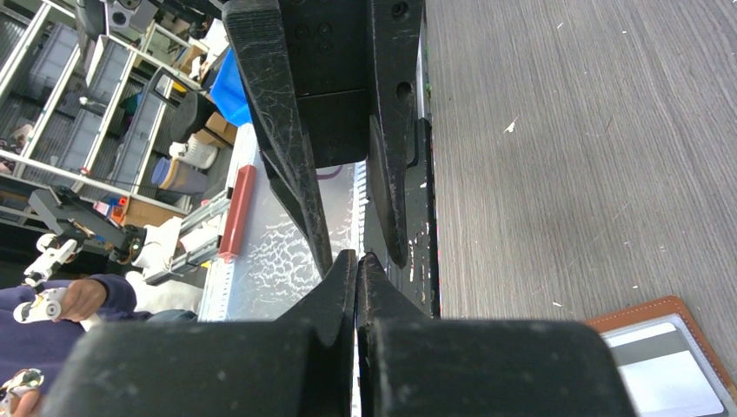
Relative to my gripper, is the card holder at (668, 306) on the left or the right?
right

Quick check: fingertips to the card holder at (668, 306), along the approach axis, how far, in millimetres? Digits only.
31

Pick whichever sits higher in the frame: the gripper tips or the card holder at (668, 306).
the gripper tips

